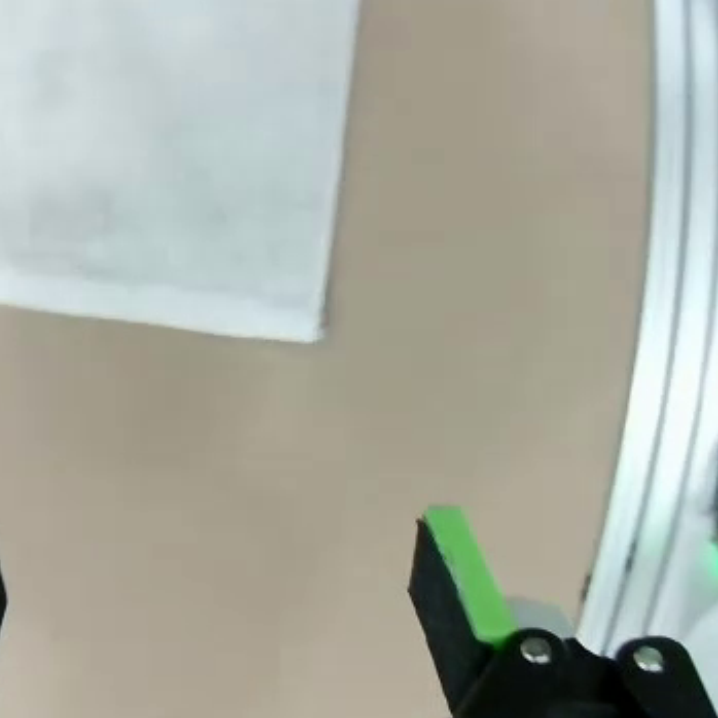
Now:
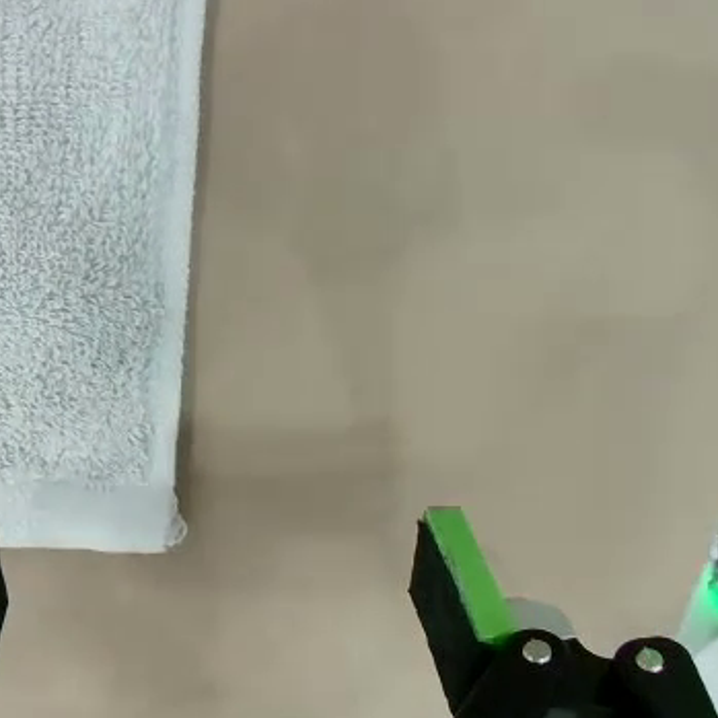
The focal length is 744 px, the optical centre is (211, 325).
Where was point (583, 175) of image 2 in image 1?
[505, 178]
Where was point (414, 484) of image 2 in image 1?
[432, 319]
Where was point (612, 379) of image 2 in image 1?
[531, 275]
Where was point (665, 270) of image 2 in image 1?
[555, 223]
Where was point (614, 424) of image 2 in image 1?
[536, 300]
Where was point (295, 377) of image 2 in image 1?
[376, 261]
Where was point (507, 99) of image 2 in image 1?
[466, 146]
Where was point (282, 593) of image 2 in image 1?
[370, 374]
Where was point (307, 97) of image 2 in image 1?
[381, 146]
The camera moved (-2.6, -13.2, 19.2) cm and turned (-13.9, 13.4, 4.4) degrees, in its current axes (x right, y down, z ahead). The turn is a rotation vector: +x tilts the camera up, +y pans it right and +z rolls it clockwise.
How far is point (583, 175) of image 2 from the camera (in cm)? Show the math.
Same point in image 1: (505, 178)
Lens distortion: too large to triangulate
Depth ≈ 14.8 cm
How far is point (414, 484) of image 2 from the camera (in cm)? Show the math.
Same point in image 1: (432, 319)
Lens distortion: too large to triangulate
Depth ≈ 16.5 cm
